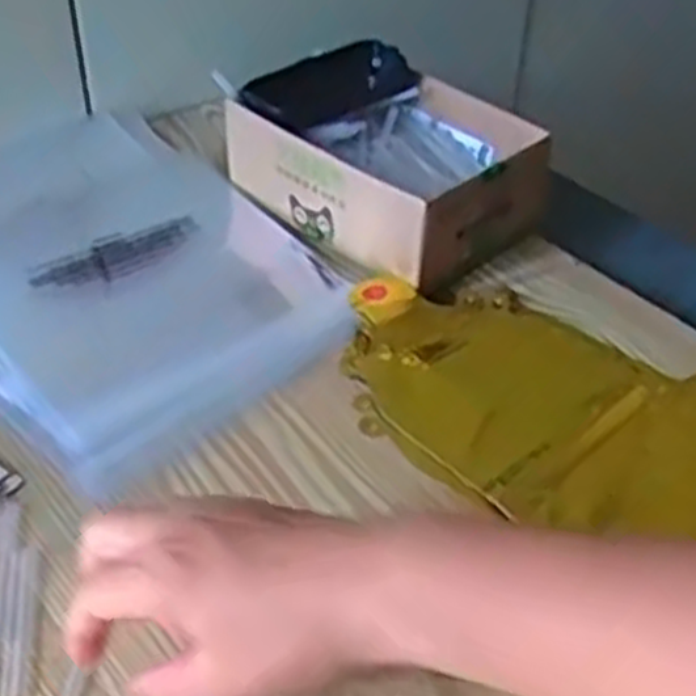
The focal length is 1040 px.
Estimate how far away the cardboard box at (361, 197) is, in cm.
67.9
